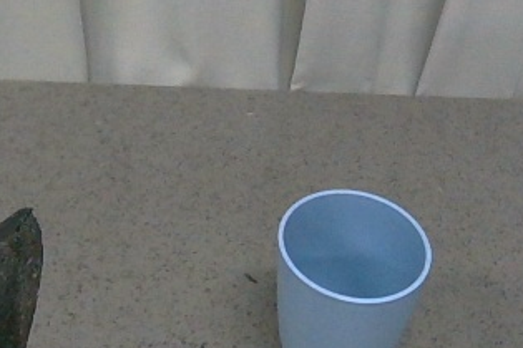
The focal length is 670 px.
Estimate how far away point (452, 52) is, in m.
0.639
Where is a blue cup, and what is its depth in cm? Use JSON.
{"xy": [354, 251], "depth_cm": 39.5}
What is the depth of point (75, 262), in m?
0.457
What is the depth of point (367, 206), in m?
0.376
